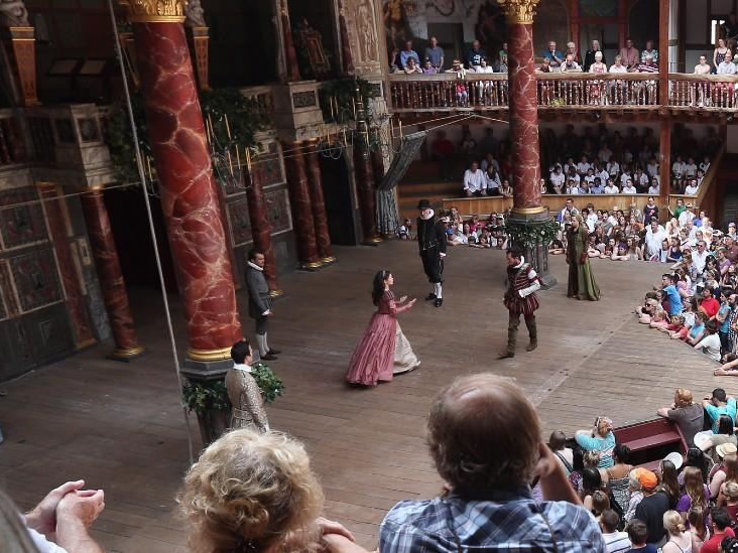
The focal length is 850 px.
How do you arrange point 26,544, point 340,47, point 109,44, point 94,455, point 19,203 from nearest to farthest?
point 26,544 < point 94,455 < point 19,203 < point 109,44 < point 340,47

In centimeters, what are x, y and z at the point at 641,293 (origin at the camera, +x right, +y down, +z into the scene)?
(391, 25, 1196)

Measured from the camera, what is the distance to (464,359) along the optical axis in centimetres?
999

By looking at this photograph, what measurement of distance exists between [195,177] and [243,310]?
5691 millimetres

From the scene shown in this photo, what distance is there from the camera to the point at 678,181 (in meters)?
18.7

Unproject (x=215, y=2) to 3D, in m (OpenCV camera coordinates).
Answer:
(-2.54, -4.54, 14.16)

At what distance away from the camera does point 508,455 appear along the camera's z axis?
1864mm

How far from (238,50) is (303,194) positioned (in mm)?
2788

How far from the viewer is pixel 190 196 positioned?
7057 millimetres

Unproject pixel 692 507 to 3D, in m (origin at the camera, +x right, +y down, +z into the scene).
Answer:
(2.19, 1.56, 5.63)

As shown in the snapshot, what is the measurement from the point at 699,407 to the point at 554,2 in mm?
14889

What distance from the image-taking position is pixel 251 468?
209cm

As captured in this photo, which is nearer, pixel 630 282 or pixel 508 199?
pixel 630 282

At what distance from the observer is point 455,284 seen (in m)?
12.9

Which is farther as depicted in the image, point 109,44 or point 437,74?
point 437,74

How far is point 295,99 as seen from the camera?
13.1 metres

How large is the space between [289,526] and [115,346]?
386 inches

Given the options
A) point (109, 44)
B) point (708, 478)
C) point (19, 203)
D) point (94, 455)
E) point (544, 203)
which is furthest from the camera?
point (544, 203)

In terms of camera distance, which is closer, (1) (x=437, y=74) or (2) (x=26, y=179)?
(2) (x=26, y=179)

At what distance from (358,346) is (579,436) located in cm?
308

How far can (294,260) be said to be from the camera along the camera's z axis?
48.5 ft

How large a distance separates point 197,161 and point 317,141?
7.02 meters

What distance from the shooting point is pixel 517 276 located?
9.64 m
